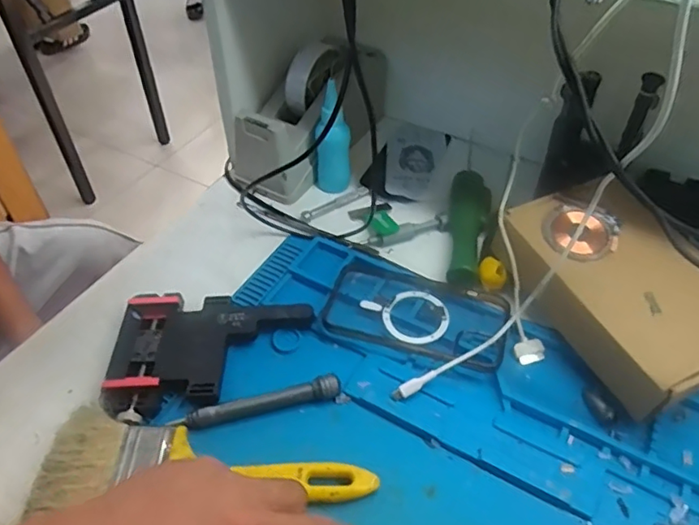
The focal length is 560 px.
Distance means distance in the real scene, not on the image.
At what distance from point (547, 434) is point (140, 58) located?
1672 mm

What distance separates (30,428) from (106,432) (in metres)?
0.076

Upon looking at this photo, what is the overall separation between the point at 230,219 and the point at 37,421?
24.0 centimetres

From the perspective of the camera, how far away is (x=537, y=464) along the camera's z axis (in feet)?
1.283

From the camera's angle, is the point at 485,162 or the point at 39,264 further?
the point at 39,264

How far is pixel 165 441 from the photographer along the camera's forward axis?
1.265ft

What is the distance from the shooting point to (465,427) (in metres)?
0.410

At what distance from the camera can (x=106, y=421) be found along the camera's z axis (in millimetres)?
397

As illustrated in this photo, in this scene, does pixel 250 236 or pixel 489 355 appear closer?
pixel 489 355

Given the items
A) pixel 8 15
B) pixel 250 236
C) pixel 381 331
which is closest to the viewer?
pixel 381 331

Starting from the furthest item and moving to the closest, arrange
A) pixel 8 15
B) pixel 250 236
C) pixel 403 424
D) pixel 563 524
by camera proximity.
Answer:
pixel 8 15 > pixel 250 236 > pixel 403 424 > pixel 563 524

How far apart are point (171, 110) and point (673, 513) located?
2327mm

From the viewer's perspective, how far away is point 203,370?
42.8 centimetres

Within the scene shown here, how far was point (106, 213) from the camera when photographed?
1.755 metres

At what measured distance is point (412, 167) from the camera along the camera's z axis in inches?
24.87

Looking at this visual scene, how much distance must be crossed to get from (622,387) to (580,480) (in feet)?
0.263

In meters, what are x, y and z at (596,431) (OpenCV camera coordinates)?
(0.180, 0.124, 0.409)

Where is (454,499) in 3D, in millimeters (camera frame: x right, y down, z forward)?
(71, 161, 381)

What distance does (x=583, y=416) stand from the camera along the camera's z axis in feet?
1.368

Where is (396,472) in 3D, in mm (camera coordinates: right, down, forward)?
(33, 148, 396)

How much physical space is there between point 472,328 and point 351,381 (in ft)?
0.368

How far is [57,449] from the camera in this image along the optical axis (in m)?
0.376
